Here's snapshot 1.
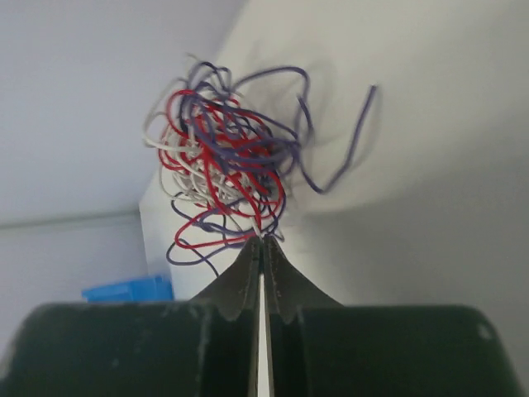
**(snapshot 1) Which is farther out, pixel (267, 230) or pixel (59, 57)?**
Probably pixel (59, 57).

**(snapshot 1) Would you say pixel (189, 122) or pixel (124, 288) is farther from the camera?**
It's pixel (124, 288).

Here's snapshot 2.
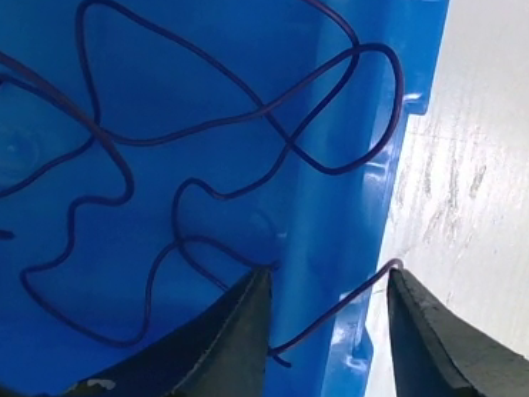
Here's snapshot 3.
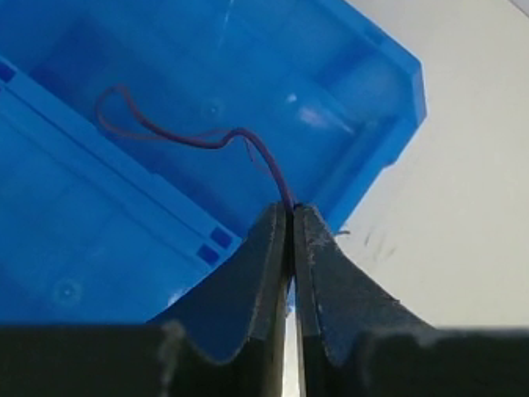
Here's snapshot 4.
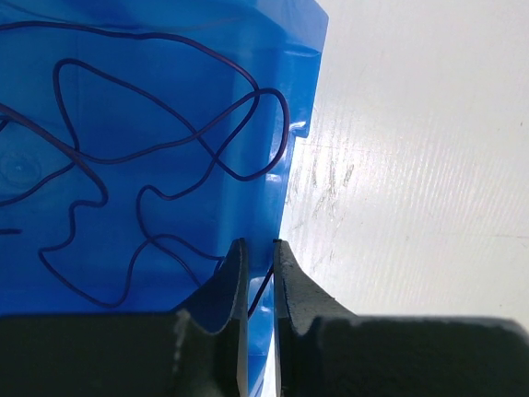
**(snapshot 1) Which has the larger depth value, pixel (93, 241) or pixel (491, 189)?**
I'd go with pixel (93, 241).

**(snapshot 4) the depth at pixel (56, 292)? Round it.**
Roughly 18 centimetres.

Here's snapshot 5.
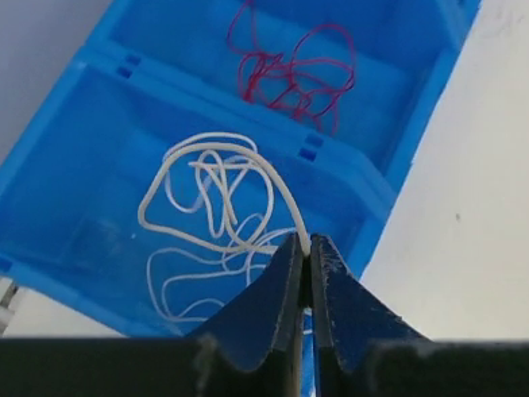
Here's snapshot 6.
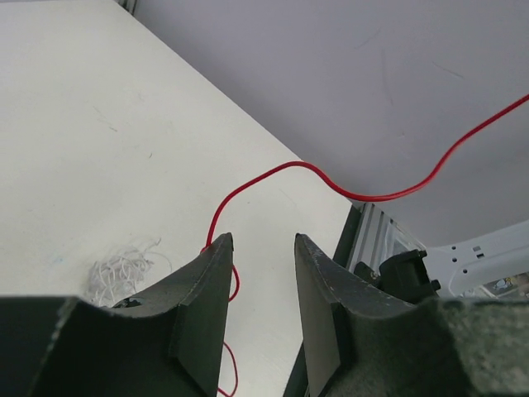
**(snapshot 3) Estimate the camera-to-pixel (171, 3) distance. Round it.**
Roughly 43 centimetres from the viewpoint.

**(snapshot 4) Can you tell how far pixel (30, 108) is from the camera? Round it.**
Somewhere near 16 centimetres.

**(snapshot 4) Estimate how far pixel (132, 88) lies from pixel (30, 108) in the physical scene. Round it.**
That's roughly 4 centimetres.

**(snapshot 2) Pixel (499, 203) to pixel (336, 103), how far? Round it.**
Just about 9 centimetres.

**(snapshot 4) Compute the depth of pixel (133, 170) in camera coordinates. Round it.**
Pixel (133, 170) sits about 17 centimetres away.

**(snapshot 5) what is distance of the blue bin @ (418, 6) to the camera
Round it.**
I'd say 37 centimetres.

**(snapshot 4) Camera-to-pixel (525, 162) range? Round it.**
About 22 centimetres.

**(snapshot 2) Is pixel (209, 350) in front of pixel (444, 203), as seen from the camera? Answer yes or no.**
yes

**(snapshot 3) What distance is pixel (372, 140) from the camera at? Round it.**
Close to 41 centimetres.

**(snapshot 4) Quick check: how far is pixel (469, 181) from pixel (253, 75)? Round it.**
That's roughly 15 centimetres.

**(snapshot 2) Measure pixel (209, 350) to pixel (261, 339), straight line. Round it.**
About 4 centimetres.

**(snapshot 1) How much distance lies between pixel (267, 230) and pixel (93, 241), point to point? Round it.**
The distance is about 61 centimetres.

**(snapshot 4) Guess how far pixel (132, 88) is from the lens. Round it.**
Depth: 16 centimetres.

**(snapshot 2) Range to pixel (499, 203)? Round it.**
Close to 21 centimetres.

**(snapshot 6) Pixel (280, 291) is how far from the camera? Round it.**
Estimated at 49 centimetres.

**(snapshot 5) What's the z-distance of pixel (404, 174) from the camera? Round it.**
Roughly 38 centimetres.

